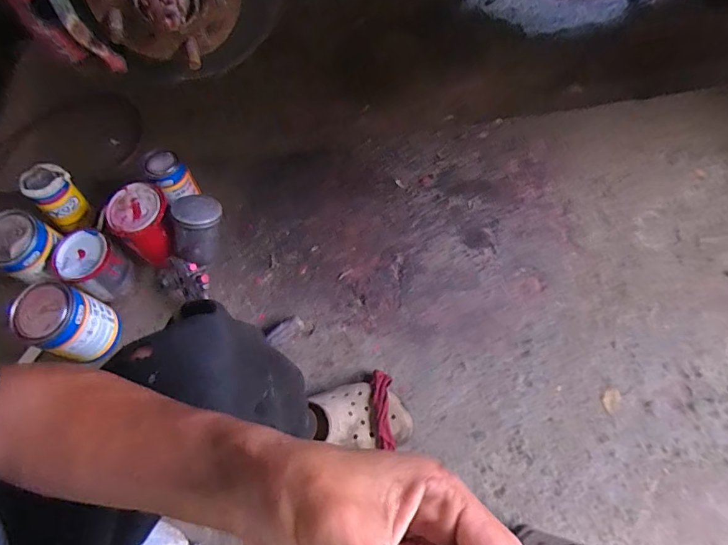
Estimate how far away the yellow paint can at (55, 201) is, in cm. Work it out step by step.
Opposite edges: (30, 167), (91, 225)
True size ≈ 15.5 cm
Apparent size = √((91 - 30)² + (225 - 167)²) = 84 px
Focal length ≈ 450 px
Distance = focal length × true size / apparent size = 450 × 15.5 / 84 = 83.0 cm
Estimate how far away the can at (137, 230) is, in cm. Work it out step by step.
Opposite edges: (148, 183), (148, 264)
True size ≈ 14.2 cm
Apparent size = 264 - 183 = 81 px
Distance = focal length × true size / apparent size = 450 × 14.2 / 81 = 78.9 cm
